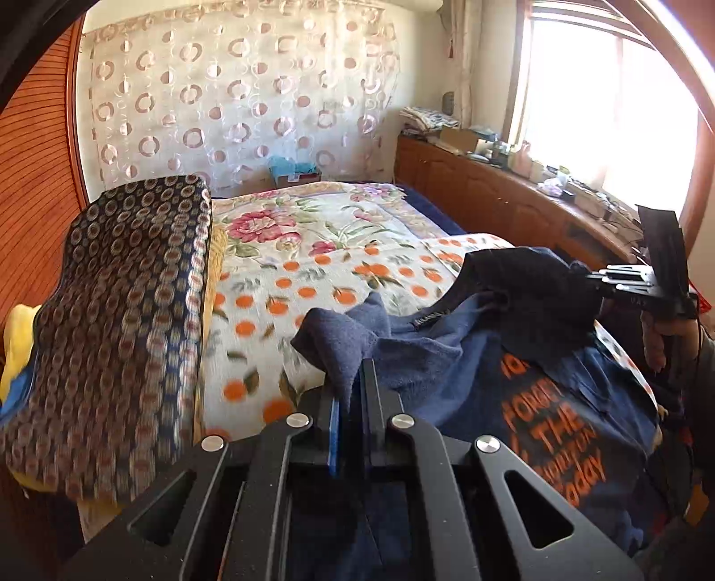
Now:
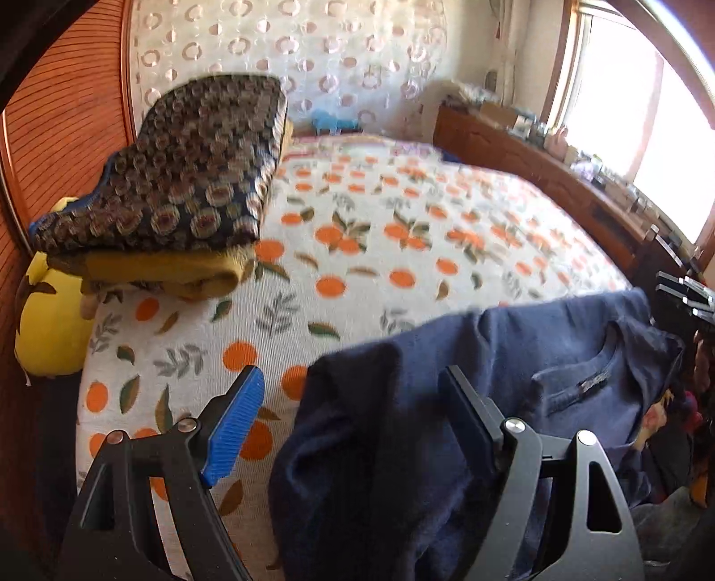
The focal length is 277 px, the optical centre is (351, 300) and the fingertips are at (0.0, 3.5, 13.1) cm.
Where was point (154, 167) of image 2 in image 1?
[76, 348]
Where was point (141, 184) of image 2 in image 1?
[68, 377]
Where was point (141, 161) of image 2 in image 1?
[63, 339]
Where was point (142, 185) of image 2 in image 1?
[68, 381]
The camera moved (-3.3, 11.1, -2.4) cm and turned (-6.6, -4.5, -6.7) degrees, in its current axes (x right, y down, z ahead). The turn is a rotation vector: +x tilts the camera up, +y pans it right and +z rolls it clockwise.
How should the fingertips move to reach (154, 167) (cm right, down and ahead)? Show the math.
Same point in image 1: (76, 348)
Lens distortion: too large to triangulate
Depth by eye ≈ 17.5 cm
Right of the camera ≈ -17.1 cm
Down from the camera ≈ -11.6 cm
Offset = (right, down, depth) − fingertips = (-17.1, -11.6, 17.5) − (0.0, 3.5, 13.1) = (-17.1, -15.1, 4.4) cm
Between the fingers? no
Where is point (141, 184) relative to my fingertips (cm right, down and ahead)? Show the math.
Same point in image 1: (68, 377)
Lens distortion: too large to triangulate
Depth by eye ≈ 16.3 cm
Right of the camera ≈ -17.1 cm
Down from the camera ≈ -9.5 cm
Offset = (right, down, depth) − fingertips = (-17.1, -9.5, 16.3) − (0.0, 3.5, 13.1) = (-17.1, -13.0, 3.2) cm
Between the fingers? no
